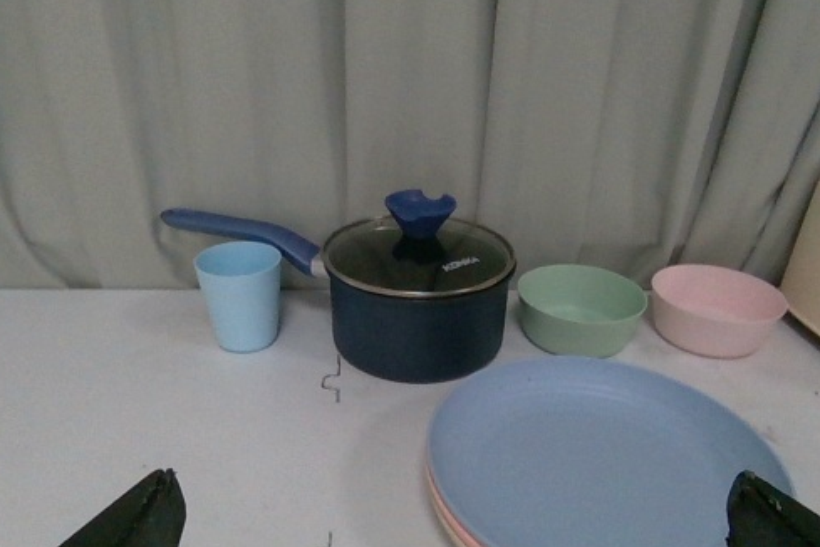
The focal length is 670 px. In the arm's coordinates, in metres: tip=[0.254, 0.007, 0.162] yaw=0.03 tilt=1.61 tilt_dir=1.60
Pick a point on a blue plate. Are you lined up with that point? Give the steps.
Blue plate: at (591, 468)
Going straight down, the gripper lands: below the image
Offset right in the image ≈ 0.144 m
Offset up in the image ≈ 0.289 m
Image right, in the arm's axes = (cos(yaw), sin(yaw)) = (cos(0.03), sin(0.03)) = (1.000, 0.030)
Image up, in the arm's axes = (-sin(yaw), cos(yaw)) = (-0.030, 1.000)
Move = offset right · image right + offset up · image up = 0.144 · (1.000, 0.030) + 0.289 · (-0.030, 1.000) = (0.135, 0.293) m
Target = tip + move = (0.254, 0.007) + (0.135, 0.293) = (0.389, 0.300) m
Distance to move = √(0.135² + 0.293²) = 0.323 m
Lined up (within 0.02 m)? 0.323 ≥ 0.02, so no
